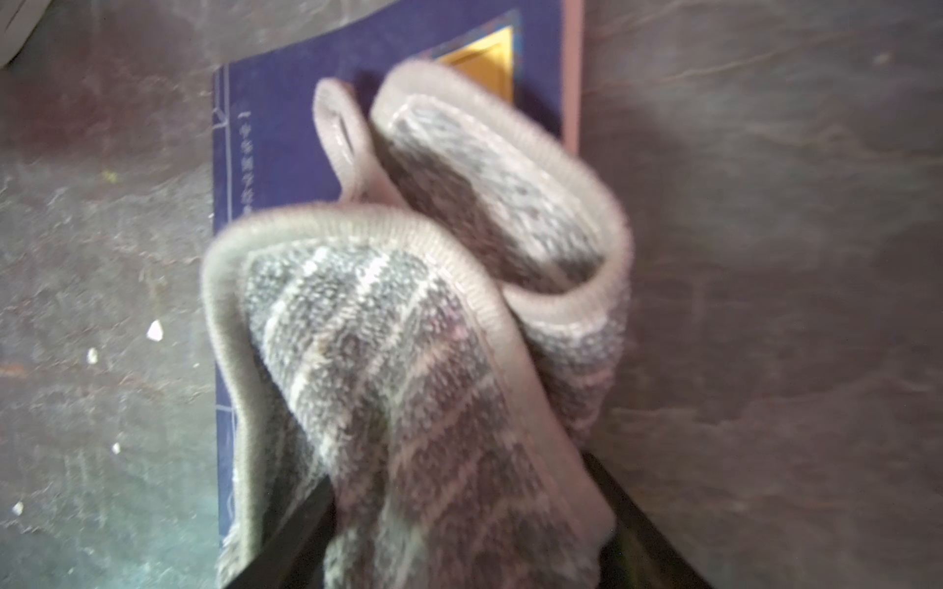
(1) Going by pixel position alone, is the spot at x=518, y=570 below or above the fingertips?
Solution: below
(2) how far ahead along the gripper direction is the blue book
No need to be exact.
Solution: 3 centimeters
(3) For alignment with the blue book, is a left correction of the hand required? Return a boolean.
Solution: false
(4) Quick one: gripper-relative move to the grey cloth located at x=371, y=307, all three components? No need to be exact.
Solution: left 2 centimeters / up 5 centimeters / back 0 centimeters
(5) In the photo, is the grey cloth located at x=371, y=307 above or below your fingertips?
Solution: above
